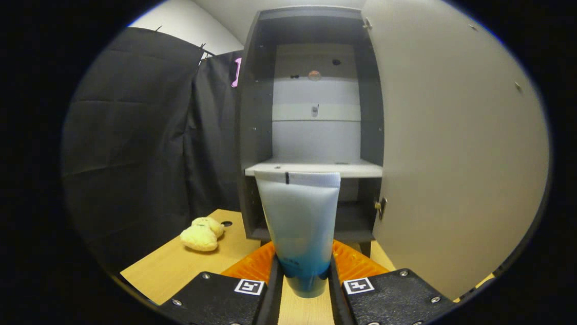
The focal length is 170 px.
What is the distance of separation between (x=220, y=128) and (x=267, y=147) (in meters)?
0.548

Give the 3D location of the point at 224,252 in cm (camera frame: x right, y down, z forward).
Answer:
(-23.4, 35.4, 47.9)

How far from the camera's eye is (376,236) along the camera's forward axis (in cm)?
33.9

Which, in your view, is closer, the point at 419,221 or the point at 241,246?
the point at 419,221

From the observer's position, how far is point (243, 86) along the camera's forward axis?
1.185ft

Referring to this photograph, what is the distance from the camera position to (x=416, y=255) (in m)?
0.171

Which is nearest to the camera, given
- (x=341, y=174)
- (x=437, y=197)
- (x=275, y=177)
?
(x=275, y=177)

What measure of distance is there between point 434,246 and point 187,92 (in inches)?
54.32

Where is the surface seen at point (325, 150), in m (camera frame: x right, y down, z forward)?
(0.140, -0.053, 0.626)

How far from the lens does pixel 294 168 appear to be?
1.364 ft

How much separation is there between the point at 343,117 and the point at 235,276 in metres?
0.632

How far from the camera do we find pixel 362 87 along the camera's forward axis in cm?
51.8

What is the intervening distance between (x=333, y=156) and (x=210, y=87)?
3.241 feet

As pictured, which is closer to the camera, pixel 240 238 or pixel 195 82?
pixel 240 238

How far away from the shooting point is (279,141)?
25.44 inches

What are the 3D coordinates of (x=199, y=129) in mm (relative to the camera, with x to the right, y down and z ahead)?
(-568, -239, 944)

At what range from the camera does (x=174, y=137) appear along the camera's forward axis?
846mm

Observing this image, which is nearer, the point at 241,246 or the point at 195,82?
the point at 241,246

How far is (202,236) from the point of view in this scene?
454mm

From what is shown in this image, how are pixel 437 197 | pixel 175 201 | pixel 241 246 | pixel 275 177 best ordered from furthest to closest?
1. pixel 175 201
2. pixel 241 246
3. pixel 437 197
4. pixel 275 177

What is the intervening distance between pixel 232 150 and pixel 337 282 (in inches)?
38.14

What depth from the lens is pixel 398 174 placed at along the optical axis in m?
0.273

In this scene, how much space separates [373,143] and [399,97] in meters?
0.220
